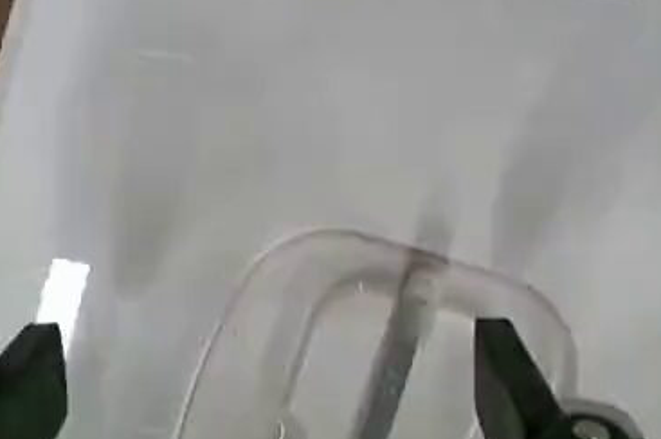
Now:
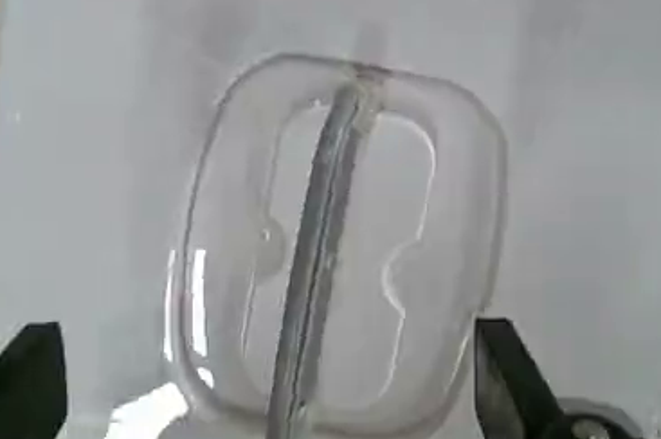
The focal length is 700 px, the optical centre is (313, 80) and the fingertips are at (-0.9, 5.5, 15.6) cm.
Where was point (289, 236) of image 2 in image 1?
[309, 438]
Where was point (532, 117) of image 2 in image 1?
[612, 332]
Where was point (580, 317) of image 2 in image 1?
out of view
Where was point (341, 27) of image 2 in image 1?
[402, 205]
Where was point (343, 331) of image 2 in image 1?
out of view
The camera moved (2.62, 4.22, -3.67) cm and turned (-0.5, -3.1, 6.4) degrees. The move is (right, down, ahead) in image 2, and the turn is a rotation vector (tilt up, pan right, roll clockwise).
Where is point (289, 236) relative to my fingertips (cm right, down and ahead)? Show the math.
Match in image 1: (309, 438)
Lens distortion: small
With the camera's turn undone = (309, 438) rotated by (0.5, 3.1, -6.4) degrees = (386, 427)
Shift in y = 427 - 236 = 191 px
Pixels from centre = 427 - 80 = 347 px
Depth = (focal length * move down - pixels from centre * move ahead) / shift = (700 * 4.22 - 347 * (-3.67)) / 191 = (2954 - (-1273.49)) / 191 = 4227.49 / 191 = 22.1 cm
Right of the camera = (x - centre x) * depth / focal length = (289 - 313) * 22.1 / 700 = -0.8 cm
Down from the camera = (y - centre y) * depth / focal length = (236 - 80) * 22.1 / 700 = 4.9 cm
Offset = (right, down, depth) - fingertips = (-0.8, 4.9, 22.1) - (-0.9, 5.5, 15.6) = (0.1, -0.6, 6.5) cm
Between the fingers? no
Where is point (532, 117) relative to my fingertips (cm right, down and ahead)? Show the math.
Match in image 1: (612, 332)
Lens distortion: small
With the camera's turn undone = (612, 332) rotated by (0.5, 3.1, -6.4) degrees = (684, 294)
Shift in y = 294 - 117 = 177 px
Pixels from centre = 294 - 80 = 214 px
Depth = (focal length * move down - pixels from centre * move ahead) / shift = (700 * 4.22 - 214 * (-3.67)) / 177 = (2954 - (-785.38)) / 177 = 3739.38 / 177 = 21.1 cm
Right of the camera = (x - centre x) * depth / focal length = (532 - 313) * 21.1 / 700 = 6.6 cm
Down from the camera = (y - centre y) * depth / focal length = (117 - 80) * 21.1 / 700 = 1.1 cm
Offset = (right, down, depth) - fingertips = (6.6, 1.1, 21.1) - (-0.9, 5.5, 15.6) = (7.5, -4.4, 5.5) cm
Between the fingers? no
